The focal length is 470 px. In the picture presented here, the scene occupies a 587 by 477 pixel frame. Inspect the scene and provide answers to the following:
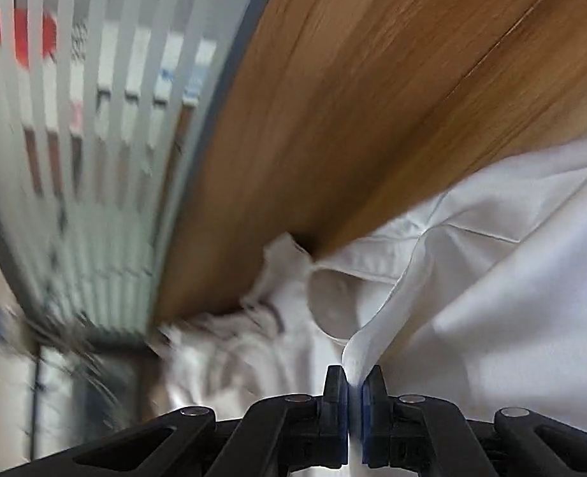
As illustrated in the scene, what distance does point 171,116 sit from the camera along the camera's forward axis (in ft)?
1.02

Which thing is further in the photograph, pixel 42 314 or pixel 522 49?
pixel 42 314

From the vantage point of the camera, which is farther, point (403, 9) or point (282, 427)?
point (403, 9)

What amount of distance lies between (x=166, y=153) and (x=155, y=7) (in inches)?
5.13

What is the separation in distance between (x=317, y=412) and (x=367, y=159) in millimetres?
250

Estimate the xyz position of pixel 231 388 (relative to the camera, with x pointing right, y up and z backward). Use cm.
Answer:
(-7.8, -17.9, -55.0)

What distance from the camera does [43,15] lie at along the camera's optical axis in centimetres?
23.3

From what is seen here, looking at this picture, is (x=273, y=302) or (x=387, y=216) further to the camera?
(x=273, y=302)

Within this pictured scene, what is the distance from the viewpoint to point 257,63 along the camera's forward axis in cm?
26.2

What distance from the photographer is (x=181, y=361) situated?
0.65m

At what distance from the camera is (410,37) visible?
9.24 inches

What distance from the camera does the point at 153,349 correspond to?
75.2 cm

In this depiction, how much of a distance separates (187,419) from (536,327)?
0.15 m

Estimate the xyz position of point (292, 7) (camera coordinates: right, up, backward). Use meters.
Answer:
(-0.003, 0.120, -0.226)

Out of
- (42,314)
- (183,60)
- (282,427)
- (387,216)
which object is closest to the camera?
(282,427)

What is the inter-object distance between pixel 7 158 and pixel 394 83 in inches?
12.49

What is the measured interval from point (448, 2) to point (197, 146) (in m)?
0.20

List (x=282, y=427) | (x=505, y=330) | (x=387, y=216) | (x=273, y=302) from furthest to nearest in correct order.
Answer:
1. (x=273, y=302)
2. (x=387, y=216)
3. (x=505, y=330)
4. (x=282, y=427)

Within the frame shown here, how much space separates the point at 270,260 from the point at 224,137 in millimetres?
174

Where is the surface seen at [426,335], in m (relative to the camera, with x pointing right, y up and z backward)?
(0.054, -0.039, -0.185)

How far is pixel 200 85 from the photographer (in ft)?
0.93

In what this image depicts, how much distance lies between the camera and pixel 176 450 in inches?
2.79

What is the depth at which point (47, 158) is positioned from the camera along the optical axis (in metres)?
0.35
